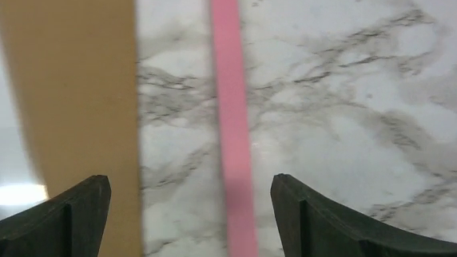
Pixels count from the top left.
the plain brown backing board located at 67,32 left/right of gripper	left
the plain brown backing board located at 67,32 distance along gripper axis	148 mm
